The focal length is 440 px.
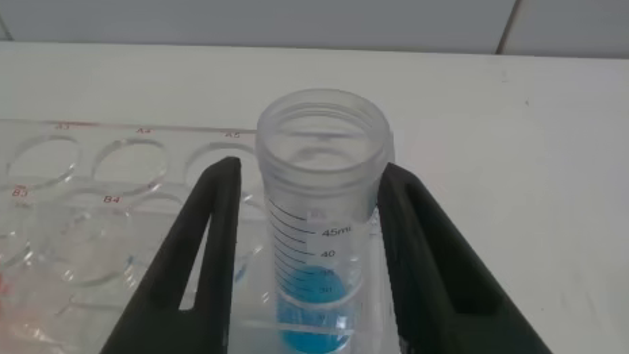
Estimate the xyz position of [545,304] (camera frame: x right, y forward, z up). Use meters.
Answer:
(0.105, 0.208, -0.058)

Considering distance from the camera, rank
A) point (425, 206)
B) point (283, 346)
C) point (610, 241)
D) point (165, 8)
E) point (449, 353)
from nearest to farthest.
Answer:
point (449, 353) → point (425, 206) → point (283, 346) → point (610, 241) → point (165, 8)

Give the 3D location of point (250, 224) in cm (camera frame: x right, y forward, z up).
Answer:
(-3.3, 22.4, -2.5)

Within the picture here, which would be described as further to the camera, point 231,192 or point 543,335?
point 543,335

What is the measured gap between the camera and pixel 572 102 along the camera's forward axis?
1.024 ft

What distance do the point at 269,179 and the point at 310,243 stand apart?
2.3 centimetres

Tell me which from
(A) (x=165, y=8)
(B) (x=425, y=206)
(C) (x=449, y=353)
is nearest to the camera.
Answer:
(C) (x=449, y=353)

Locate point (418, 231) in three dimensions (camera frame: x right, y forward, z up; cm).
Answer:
(2.2, 9.8, -1.2)

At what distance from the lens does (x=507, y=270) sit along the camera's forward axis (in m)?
0.22

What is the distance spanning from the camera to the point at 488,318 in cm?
7.7

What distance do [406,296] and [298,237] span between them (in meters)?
0.04

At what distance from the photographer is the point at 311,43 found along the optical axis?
35.1cm

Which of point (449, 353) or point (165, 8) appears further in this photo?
point (165, 8)

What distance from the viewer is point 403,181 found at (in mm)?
113

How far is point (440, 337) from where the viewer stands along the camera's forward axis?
0.245 feet

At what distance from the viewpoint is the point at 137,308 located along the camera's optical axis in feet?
0.25

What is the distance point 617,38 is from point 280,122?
0.33 m

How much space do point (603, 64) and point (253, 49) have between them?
25.9 centimetres

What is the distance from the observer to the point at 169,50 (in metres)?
0.34

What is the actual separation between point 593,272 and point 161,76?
0.29m

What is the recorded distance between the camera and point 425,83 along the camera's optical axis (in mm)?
320

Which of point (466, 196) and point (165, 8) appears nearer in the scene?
point (466, 196)

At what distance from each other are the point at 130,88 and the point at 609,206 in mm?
307
